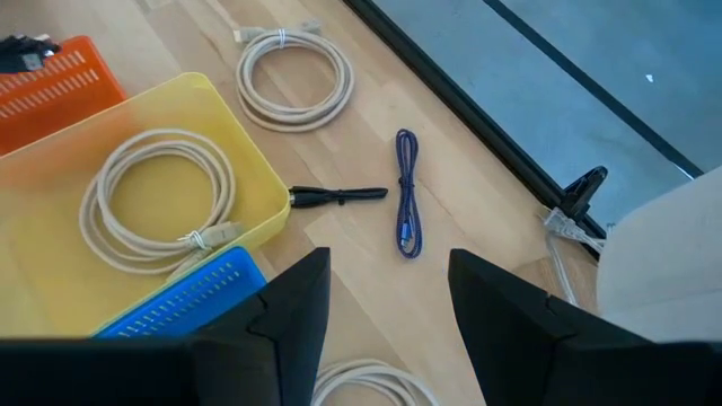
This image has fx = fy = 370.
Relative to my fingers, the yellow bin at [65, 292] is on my left.
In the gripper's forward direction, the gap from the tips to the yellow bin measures 19.6 centimetres.
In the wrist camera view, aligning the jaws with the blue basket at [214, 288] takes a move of 14.2 centimetres left and 13.5 centimetres down.
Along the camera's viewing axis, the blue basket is 33.1 centimetres out.
